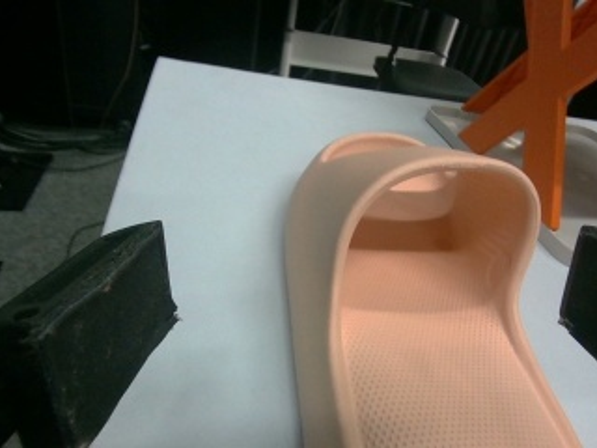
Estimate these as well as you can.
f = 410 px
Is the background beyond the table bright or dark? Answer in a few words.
Mostly dark

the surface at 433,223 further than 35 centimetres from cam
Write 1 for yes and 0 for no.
0

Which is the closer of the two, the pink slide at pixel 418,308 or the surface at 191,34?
the pink slide at pixel 418,308

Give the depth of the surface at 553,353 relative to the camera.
19.1 centimetres

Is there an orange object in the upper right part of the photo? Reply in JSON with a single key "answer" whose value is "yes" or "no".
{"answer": "yes"}

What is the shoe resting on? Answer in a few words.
A white tabletop

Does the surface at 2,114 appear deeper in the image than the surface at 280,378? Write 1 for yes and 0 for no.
1

